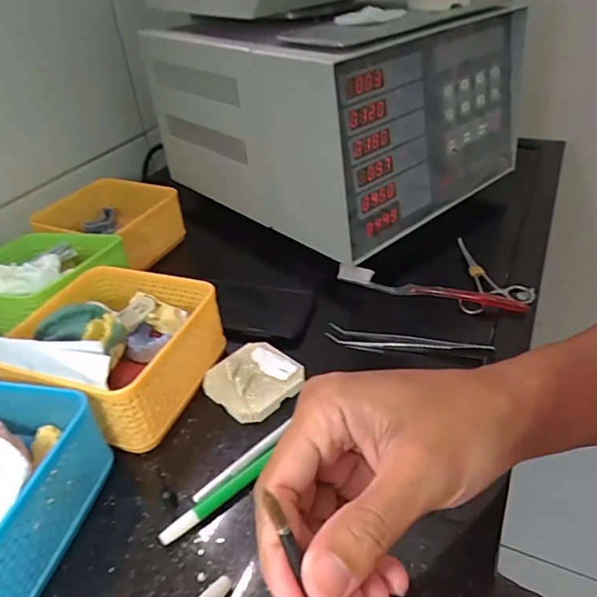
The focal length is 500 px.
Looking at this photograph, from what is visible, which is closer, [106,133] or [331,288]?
[331,288]

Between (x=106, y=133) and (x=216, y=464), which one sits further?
(x=106, y=133)

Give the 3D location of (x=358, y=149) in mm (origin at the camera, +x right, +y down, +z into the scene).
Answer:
(58, -144, 484)

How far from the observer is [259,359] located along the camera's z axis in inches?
16.19

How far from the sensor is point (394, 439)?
0.625 ft

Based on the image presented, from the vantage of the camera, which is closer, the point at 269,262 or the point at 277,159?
the point at 277,159

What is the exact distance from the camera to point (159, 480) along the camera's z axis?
34.1cm

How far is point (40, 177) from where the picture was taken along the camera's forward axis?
2.828 ft

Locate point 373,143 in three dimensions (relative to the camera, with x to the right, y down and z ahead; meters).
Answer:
(0.074, -0.152, 0.493)

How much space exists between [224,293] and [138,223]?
13.2 centimetres

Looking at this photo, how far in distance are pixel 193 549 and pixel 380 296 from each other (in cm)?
31.6

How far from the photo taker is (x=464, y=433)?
188mm

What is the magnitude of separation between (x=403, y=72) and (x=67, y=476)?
0.437 m

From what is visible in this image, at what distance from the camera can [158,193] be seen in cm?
64.4

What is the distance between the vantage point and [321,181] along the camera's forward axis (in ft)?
1.606

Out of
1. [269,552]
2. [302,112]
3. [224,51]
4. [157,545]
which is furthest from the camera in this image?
[224,51]

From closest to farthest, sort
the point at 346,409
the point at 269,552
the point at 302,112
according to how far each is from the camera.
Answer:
the point at 269,552 < the point at 346,409 < the point at 302,112

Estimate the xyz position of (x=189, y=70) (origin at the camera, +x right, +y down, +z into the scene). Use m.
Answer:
(-0.124, -0.260, 0.576)

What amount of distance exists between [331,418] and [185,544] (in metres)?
0.170

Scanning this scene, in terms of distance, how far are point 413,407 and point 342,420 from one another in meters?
0.028

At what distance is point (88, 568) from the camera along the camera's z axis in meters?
0.300

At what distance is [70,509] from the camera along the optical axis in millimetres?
308

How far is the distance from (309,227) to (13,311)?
11.37 inches
